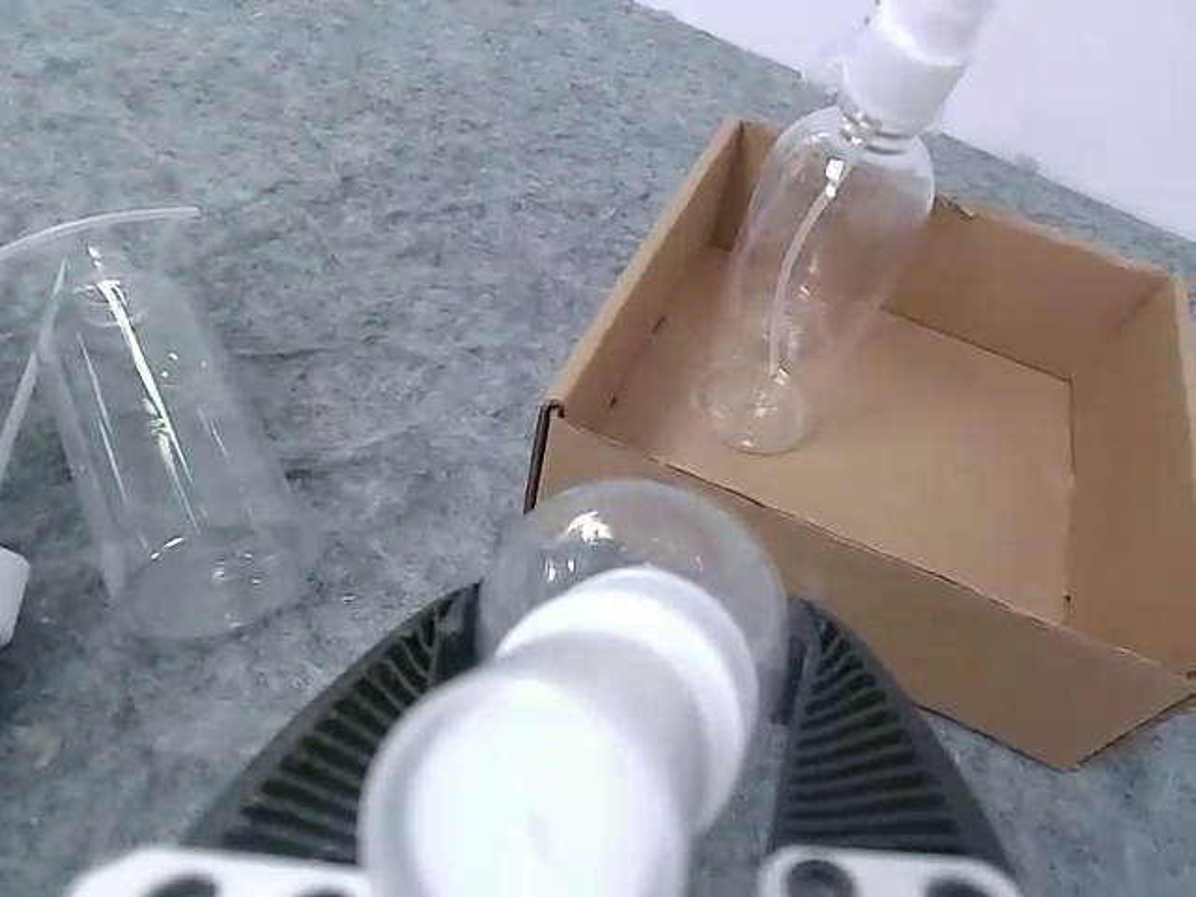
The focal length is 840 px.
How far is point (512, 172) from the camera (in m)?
0.33
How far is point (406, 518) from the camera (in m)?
0.23
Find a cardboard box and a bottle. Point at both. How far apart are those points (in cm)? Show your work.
Cardboard box: pixel (991, 505), depth ≈ 26.4 cm
Bottle: pixel (841, 204), depth ≈ 20.1 cm
Offset in the image plane ≈ 9.9 cm
Depth offset = 26.4 - 20.1 = 6.3 cm
Total distance = √(offset in the image plane² + depth offset²) = √(9.9² + 6.3²) = 11.7 cm
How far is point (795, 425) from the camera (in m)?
0.27
